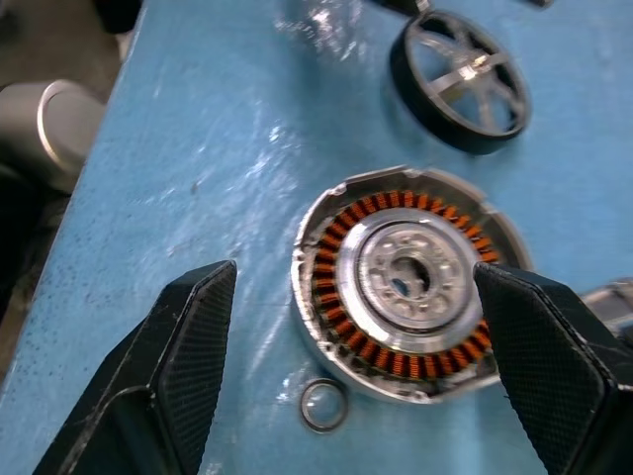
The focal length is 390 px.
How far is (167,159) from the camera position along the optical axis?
0.196 meters

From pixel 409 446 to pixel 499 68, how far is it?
0.204m

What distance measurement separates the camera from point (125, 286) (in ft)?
0.552

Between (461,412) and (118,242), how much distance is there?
16.6 centimetres

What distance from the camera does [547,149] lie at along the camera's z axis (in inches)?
8.89

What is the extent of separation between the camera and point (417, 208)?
16.9 centimetres

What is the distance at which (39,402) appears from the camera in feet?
0.485

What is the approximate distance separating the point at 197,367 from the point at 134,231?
126mm

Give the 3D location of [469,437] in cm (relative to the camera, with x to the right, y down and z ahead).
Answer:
(6.3, 8.0, 15.8)

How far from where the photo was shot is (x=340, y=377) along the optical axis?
0.482 ft

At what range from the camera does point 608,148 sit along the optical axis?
0.231 m

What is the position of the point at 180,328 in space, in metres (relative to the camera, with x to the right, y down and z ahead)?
(-0.024, 0.016, 0.069)

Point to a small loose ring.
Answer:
(323,407)

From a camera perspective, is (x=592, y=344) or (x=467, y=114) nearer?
(x=592, y=344)

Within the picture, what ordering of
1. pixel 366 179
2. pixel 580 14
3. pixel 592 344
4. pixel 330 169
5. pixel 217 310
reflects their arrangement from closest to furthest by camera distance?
pixel 592 344 → pixel 217 310 → pixel 366 179 → pixel 330 169 → pixel 580 14

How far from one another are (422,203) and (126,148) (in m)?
0.149

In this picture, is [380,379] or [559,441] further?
[380,379]

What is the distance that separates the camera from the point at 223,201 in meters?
0.190
